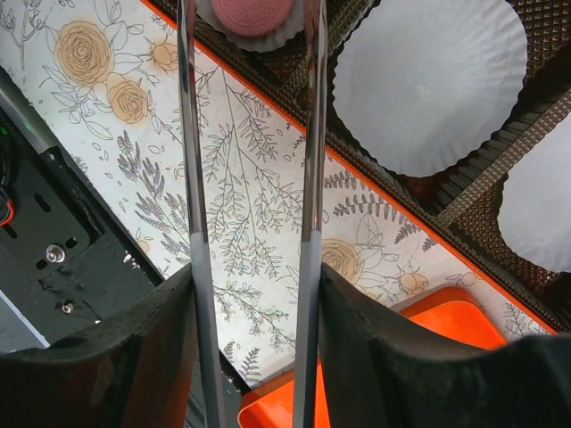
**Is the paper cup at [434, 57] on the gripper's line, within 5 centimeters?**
nope

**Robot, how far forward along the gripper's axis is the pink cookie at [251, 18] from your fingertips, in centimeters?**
In the pointing direction, the distance still to close between the jaws and the pink cookie at [251, 18] is 13.2 centimeters.

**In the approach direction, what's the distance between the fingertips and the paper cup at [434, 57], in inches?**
Measured along the approach axis, the fingertips are short of the paper cup at [434, 57] by 4.7 inches.

